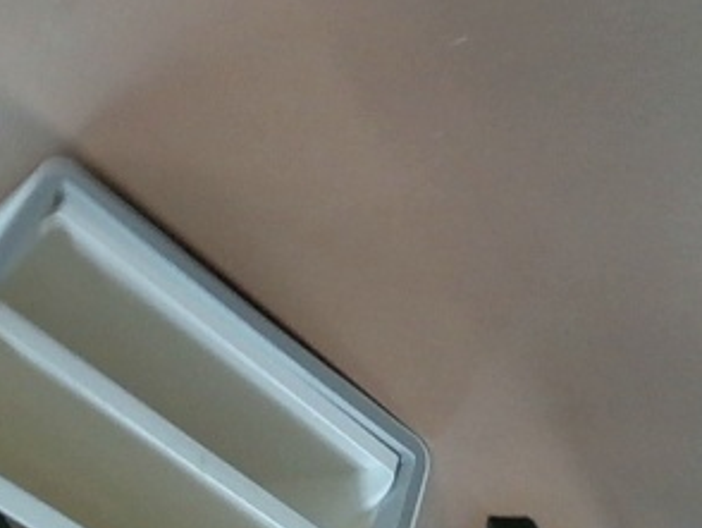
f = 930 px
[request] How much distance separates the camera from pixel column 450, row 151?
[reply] ~379 mm
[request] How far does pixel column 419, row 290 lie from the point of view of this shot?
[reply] ~454 mm
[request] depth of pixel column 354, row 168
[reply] ~405 mm
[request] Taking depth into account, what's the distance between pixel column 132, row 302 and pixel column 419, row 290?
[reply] ~155 mm
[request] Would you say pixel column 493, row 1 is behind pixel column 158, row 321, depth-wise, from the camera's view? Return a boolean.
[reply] False
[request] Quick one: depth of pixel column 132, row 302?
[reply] ~492 mm
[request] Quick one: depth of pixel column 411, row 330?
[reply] ~483 mm
